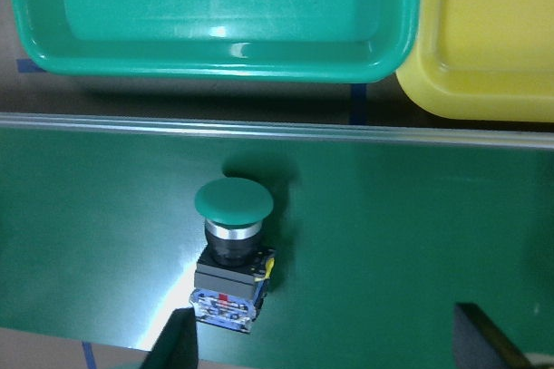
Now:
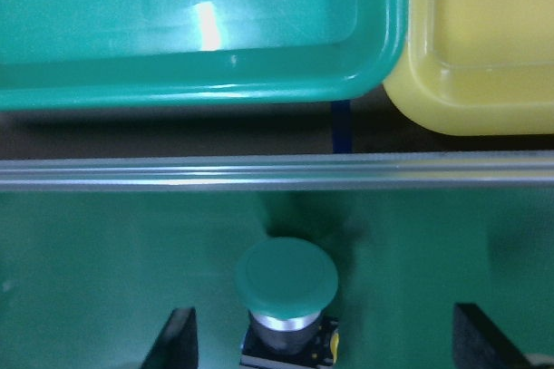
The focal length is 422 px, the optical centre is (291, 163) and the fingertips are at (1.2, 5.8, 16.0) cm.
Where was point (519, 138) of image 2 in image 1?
[505, 124]
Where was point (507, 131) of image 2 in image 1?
[494, 117]
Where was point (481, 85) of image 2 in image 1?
[473, 82]
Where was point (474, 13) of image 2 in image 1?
[471, 27]
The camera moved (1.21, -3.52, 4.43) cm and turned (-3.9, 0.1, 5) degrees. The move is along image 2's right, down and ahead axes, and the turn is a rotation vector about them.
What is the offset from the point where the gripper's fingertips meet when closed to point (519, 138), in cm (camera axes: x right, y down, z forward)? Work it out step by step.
Same point in image 1: (505, 124)
Lens distortion: small
With the camera's turn undone = (505, 124) rotated by (3.9, -0.1, -5) degrees = (501, 76)
Parallax in y = 76 - 138 = -62 px
Pixels from centre = 76 - 163 = -87 px
Depth = (focal length · move down - pixels from centre · move ahead) / parallax = (422 · (-3.52) - (-87) · 4.43) / (-62) = (-1485.44 - (-385.41)) / (-62) = -1100.03 / (-62) = 17.7 cm
Right of the camera = (x - centre x) · depth / focal length = (519 - 291) · 17.7 / 422 = 9.6 cm
Down from the camera = (y - centre y) · depth / focal length = (138 - 163) · 17.7 / 422 = -1.0 cm
Offset = (right, down, depth) - fingertips = (9.6, -1.0, 17.7) - (1.2, 5.8, 16.0) = (8.4, -6.8, 1.7) cm
Between the fingers? no
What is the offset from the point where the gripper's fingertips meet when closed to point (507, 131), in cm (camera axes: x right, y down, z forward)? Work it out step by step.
Same point in image 1: (494, 117)
Lens distortion: small
With the camera's turn undone = (494, 117) rotated by (3.9, -0.1, -5) degrees = (489, 70)
Parallax in y = 70 - 131 = -61 px
Pixels from centre = 70 - 163 = -93 px
Depth = (focal length · move down - pixels from centre · move ahead) / parallax = (422 · (-3.52) - (-93) · 4.43) / (-61) = (-1485.44 - (-411.99)) / (-61) = -1073.45 / (-61) = 17.6 cm
Right of the camera = (x - centre x) · depth / focal length = (507 - 291) · 17.6 / 422 = 9.0 cm
Down from the camera = (y - centre y) · depth / focal length = (131 - 163) · 17.6 / 422 = -1.3 cm
Offset = (right, down, depth) - fingertips = (9.0, -1.3, 17.6) - (1.2, 5.8, 16.0) = (7.8, -7.1, 1.6) cm
Between the fingers? no
